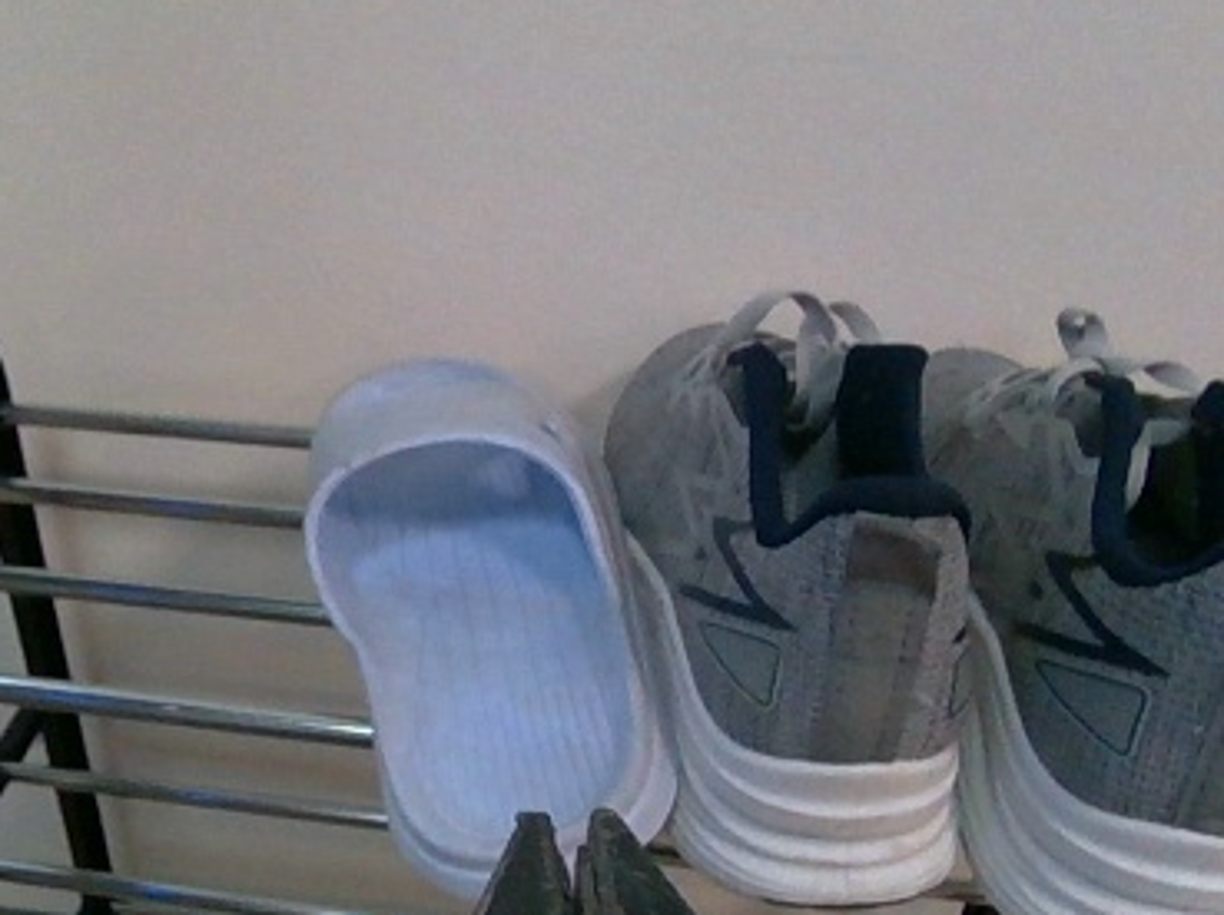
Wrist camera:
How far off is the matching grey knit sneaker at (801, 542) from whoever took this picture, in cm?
about 31.3 centimeters
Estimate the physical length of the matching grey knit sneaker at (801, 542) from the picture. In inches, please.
about 6.9 inches
